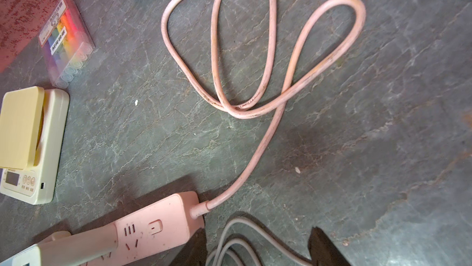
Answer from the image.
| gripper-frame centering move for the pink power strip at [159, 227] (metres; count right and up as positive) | (-0.096, -0.066) |
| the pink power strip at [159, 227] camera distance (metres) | 0.179 |
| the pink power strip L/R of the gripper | left |
